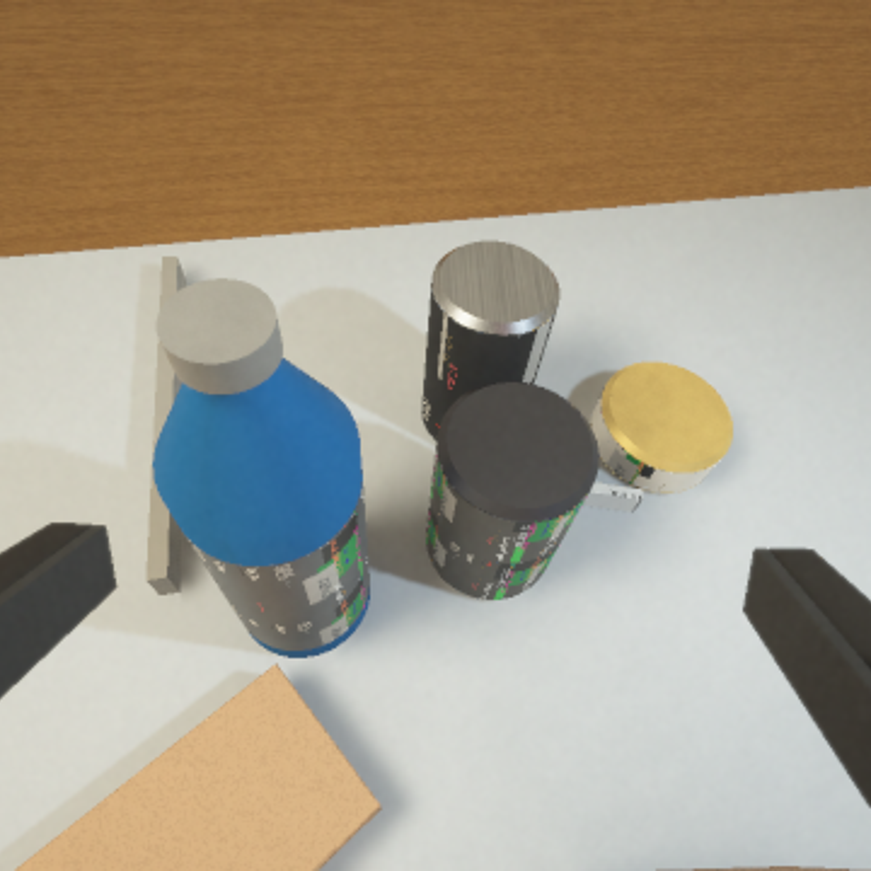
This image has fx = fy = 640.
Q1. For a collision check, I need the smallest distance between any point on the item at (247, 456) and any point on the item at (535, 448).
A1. 1.4 inches

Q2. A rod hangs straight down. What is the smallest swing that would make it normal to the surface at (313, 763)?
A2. 0°

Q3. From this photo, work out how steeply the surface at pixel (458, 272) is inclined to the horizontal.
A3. 1°

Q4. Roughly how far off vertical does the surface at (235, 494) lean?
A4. 27°

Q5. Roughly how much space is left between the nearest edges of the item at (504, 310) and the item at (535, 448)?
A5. 0.7 inches

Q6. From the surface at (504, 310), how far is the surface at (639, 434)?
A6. 5.1 inches

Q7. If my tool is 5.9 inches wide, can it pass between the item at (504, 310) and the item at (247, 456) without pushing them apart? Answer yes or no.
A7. No

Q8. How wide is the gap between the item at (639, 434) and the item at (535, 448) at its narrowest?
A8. 2.2 inches

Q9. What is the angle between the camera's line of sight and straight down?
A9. 33°

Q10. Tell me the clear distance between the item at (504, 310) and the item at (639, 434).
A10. 1.8 inches

